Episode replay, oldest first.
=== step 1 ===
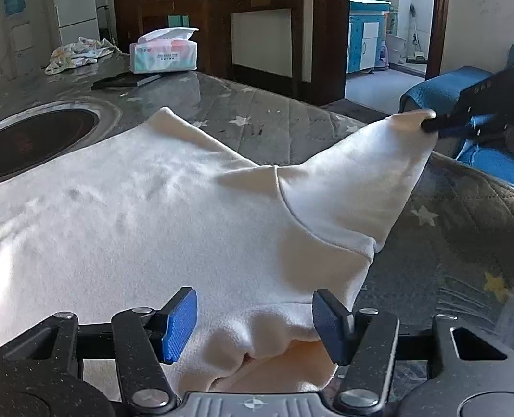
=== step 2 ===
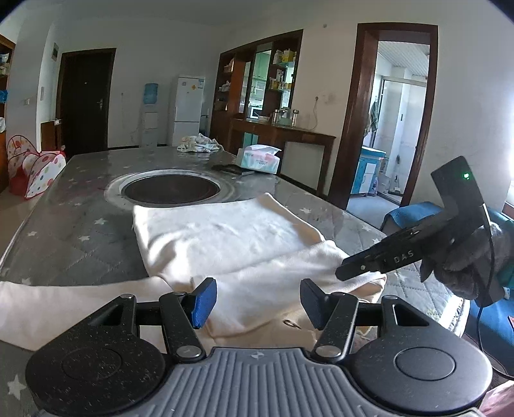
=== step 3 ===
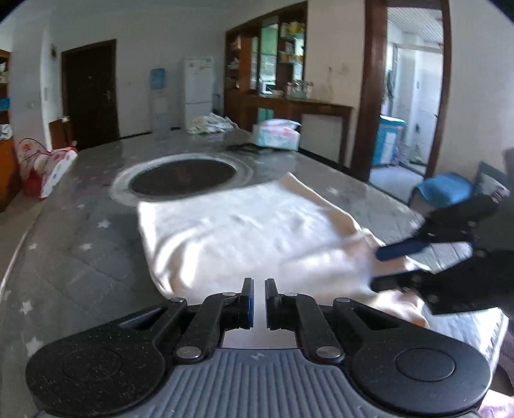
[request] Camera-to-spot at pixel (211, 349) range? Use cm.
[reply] 6.2 centimetres.
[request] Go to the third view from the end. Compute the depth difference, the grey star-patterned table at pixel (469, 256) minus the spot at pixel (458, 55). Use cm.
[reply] -118.7 centimetres.
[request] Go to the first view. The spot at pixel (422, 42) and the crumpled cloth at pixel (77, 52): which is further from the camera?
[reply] The spot at pixel (422, 42).
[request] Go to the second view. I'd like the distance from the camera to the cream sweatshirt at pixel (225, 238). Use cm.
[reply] 34.7 centimetres.
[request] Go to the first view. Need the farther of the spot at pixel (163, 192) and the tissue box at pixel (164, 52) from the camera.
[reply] The tissue box at pixel (164, 52).
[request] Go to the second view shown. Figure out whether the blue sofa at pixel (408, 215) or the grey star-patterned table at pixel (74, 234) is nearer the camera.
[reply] The grey star-patterned table.
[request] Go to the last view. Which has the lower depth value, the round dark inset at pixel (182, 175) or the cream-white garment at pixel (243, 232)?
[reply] The cream-white garment.
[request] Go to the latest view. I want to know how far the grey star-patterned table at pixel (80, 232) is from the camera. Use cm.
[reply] 29.1 centimetres.
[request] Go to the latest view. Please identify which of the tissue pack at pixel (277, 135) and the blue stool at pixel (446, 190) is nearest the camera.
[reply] The tissue pack.
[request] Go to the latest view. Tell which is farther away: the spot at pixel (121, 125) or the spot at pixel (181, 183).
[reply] The spot at pixel (121, 125).
